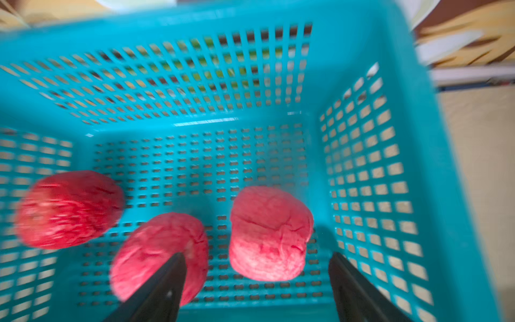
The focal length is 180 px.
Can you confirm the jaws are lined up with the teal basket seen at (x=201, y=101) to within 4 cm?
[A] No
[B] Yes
[A] No
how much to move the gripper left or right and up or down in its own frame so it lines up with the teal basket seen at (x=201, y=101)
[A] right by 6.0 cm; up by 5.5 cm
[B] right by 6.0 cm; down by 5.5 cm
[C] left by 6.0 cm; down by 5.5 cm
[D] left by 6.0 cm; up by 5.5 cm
[D] left by 6.0 cm; up by 5.5 cm
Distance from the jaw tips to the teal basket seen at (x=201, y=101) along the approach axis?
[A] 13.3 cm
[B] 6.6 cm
[A] 13.3 cm
